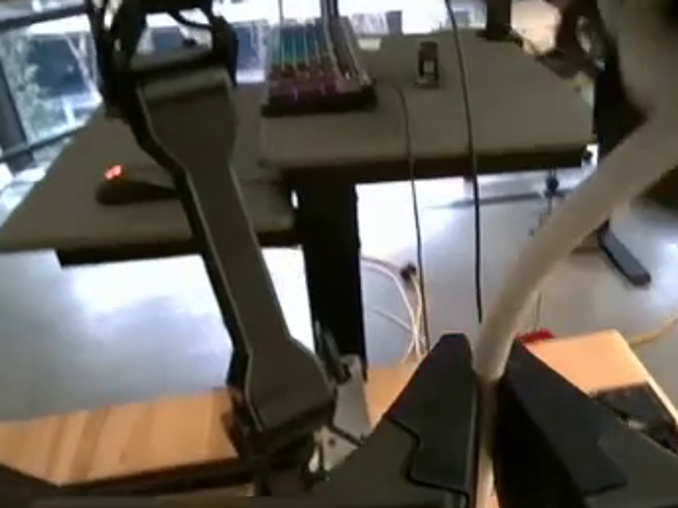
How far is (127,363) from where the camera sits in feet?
6.491

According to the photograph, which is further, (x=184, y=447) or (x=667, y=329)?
(x=667, y=329)

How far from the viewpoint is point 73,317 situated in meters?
2.210

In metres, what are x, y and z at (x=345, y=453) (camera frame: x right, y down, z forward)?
(0.008, 0.193, 0.617)

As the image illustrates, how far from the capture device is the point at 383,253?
2.446m

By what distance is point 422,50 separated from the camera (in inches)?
40.62

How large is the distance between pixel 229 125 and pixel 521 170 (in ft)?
1.375

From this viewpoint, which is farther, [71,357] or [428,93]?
[71,357]

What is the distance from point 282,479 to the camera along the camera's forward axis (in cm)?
56.4

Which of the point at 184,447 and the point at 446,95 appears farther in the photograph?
the point at 446,95

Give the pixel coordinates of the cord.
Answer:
(568,243)

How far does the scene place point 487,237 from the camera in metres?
2.486

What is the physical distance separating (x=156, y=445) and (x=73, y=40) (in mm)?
2747

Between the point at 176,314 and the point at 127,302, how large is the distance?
0.204 meters

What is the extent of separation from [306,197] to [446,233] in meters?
1.797

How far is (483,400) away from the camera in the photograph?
0.086 meters

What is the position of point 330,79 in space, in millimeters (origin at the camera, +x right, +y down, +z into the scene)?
(-10, -242, 889)

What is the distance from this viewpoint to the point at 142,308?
7.280 feet
